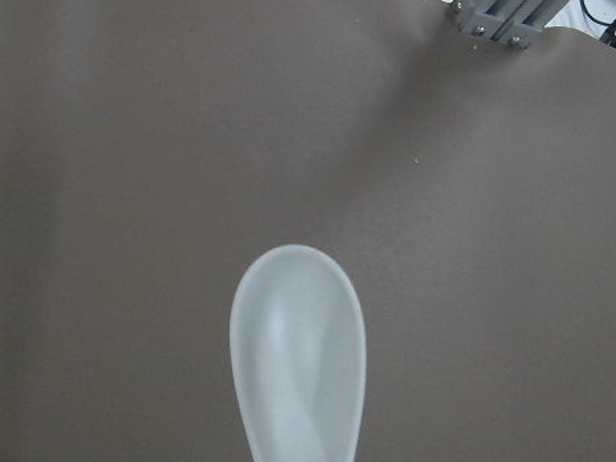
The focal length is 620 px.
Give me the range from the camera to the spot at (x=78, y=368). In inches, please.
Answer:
12.8 inches
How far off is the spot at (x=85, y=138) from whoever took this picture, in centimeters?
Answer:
37.7 centimeters
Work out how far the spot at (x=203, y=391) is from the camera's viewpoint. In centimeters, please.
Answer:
34.1 centimeters
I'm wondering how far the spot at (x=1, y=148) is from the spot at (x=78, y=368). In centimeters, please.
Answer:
14.0 centimeters
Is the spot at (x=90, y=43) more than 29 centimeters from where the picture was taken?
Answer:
yes
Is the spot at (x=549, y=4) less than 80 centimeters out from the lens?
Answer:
yes
